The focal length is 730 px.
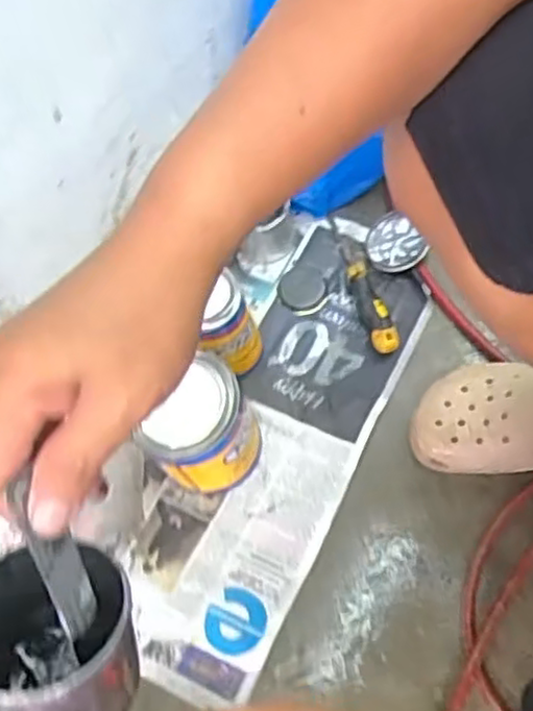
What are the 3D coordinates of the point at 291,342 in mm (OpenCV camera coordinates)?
(31, -15, 832)

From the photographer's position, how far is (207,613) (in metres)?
0.71

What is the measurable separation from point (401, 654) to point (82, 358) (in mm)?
516

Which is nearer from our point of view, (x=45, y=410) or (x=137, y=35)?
(x=45, y=410)

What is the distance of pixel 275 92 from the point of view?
311 millimetres

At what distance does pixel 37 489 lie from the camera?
0.30 m

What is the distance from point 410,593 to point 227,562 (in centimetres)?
18.3

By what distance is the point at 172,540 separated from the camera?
0.75 meters

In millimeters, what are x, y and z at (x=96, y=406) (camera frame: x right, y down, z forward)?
(-66, 20, 295)

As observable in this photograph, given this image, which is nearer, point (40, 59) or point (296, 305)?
point (40, 59)

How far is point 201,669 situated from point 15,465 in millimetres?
481

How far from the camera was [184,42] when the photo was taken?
760 millimetres

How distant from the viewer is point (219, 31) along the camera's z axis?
0.79 m

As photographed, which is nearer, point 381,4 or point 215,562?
point 381,4

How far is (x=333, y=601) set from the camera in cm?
71.1

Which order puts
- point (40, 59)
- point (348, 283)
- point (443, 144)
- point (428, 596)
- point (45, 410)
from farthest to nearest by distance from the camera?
point (348, 283), point (428, 596), point (40, 59), point (443, 144), point (45, 410)

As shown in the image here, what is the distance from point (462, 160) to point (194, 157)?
0.392 ft

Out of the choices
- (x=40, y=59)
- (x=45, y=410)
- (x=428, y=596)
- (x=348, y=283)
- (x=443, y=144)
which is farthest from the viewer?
(x=348, y=283)

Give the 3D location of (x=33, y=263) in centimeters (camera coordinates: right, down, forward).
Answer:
(-20.4, -8.2, 67.2)

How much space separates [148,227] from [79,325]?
4.8 cm

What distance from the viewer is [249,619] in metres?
0.71

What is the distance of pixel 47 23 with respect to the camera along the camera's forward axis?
626 millimetres

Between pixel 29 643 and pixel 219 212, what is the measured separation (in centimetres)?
27.2
